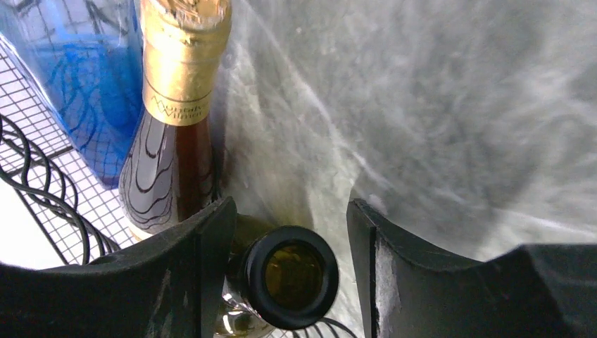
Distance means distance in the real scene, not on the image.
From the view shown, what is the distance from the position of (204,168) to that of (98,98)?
0.09 m

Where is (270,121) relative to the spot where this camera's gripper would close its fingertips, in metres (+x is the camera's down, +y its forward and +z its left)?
(-0.044, 0.021, 0.013)

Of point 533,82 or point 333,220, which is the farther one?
point 333,220

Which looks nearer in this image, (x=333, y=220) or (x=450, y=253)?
(x=450, y=253)

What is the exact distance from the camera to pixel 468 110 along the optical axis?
3.45 inches

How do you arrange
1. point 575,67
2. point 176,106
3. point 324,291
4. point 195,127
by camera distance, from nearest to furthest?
point 575,67 < point 324,291 < point 176,106 < point 195,127

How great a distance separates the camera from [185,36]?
3.82 inches

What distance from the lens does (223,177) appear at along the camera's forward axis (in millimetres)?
276

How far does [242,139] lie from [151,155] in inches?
2.29

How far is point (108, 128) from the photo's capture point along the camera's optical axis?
23.5 centimetres

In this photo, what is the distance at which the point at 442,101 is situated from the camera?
0.09 meters

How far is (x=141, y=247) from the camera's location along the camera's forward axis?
0.282ft

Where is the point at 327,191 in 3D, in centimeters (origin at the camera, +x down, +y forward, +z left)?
(1.3, 16.3, -1.3)

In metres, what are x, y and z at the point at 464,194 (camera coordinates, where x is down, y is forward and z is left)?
(0.009, 0.103, -0.054)

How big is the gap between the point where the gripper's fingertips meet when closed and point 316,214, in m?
0.04

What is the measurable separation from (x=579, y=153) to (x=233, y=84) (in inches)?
6.23

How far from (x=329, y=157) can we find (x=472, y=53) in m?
0.08

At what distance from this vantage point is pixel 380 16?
93 millimetres

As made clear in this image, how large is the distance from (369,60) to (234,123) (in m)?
0.12

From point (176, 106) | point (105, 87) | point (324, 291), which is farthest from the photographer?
point (105, 87)

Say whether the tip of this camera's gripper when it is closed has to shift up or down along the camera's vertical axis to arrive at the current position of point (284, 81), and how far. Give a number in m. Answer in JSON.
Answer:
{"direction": "up", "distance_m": 0.059}

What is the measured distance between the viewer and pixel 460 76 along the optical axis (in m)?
0.09

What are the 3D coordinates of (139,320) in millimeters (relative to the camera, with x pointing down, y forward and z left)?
(32, 63, 35)

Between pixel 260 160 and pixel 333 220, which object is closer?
pixel 333 220

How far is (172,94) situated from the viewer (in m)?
0.12

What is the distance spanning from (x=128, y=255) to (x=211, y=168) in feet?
0.47

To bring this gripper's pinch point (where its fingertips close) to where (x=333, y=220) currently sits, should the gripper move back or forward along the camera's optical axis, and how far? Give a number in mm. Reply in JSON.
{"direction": "forward", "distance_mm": 25}
